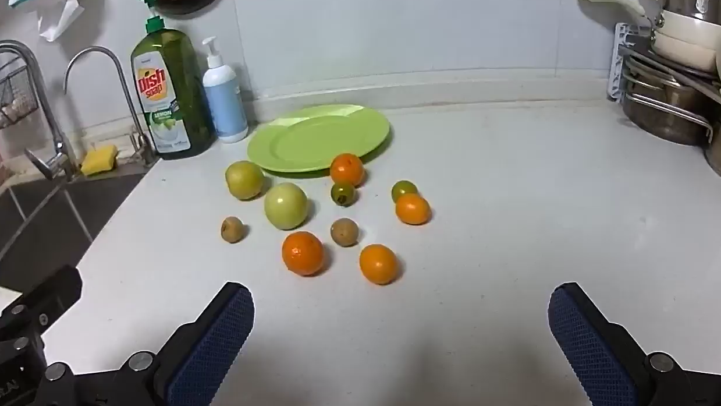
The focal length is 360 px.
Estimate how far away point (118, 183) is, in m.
0.534
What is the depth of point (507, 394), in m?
0.210
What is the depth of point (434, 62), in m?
0.621
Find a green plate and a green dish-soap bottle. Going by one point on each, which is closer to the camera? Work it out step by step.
Green plate: at (301, 141), depth: about 54.9 cm
Green dish-soap bottle: at (168, 80), depth: about 47.1 cm
Compare the depths: 47.1 < 54.9
Closer: green dish-soap bottle
